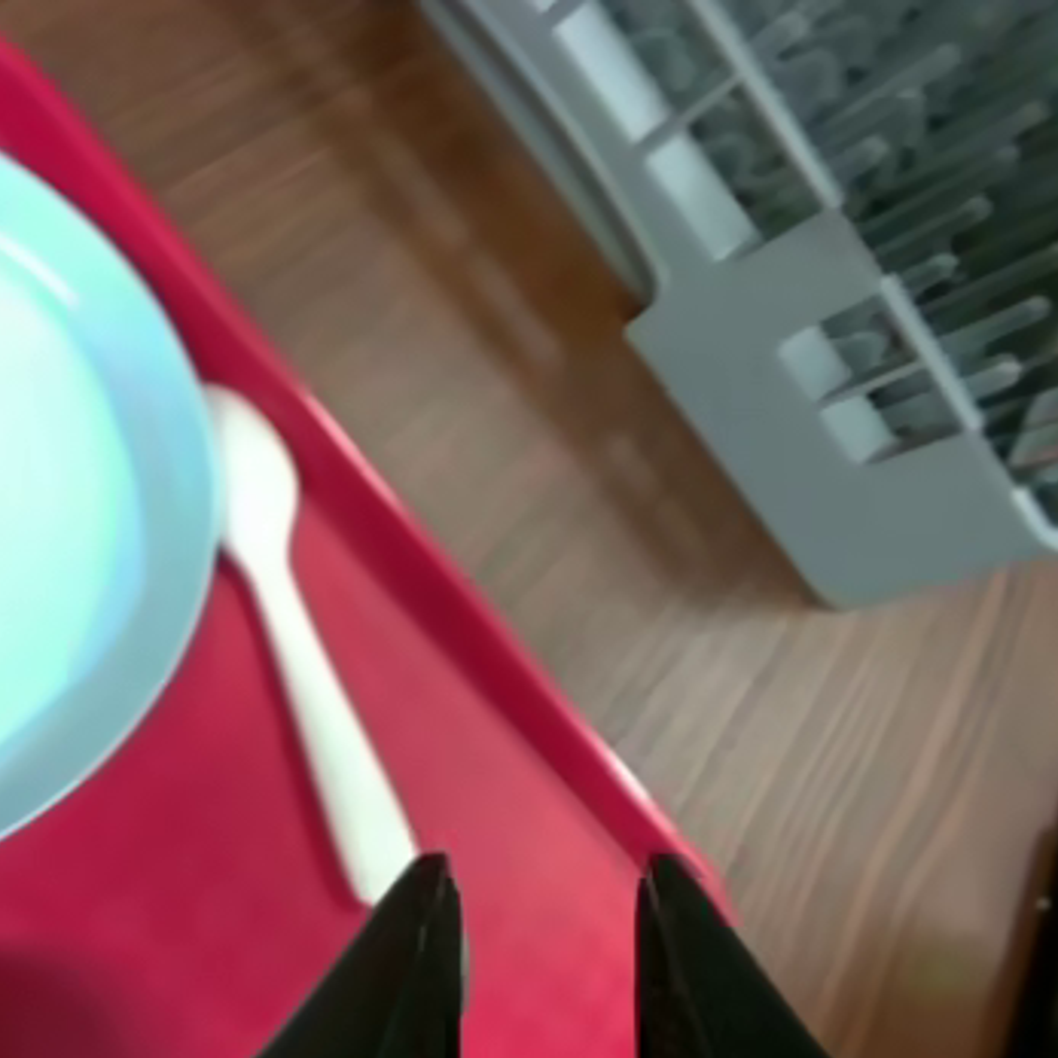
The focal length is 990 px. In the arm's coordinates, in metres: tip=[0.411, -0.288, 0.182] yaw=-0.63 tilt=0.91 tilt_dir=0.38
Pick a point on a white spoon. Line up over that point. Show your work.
White spoon: at (297, 660)
Going straight down, the gripper lands at: (119, 856)
Error right in the picture ~ 0.039 m
Error up in the picture ~ 0.053 m
Picture right, in the arm's axes = (cos(yaw), sin(yaw)) = (cos(-0.63), sin(-0.63)) = (0.808, -0.589)
Picture up, in the arm's axes = (-sin(yaw), cos(yaw)) = (0.589, 0.808)
Move = error right * picture right + error up * picture up = 0.039 * (0.808, -0.589) + 0.053 * (0.589, 0.808) = (0.063, 0.020) m
New position = tip + move = (0.411, -0.288) + (0.063, 0.020) = (0.474, -0.268) m
Length of the move = sqrt(0.063**2 + 0.020**2) = 0.066 m
Lined up to begin with (within 0.02 m)? 0.066 >= 0.02, so no
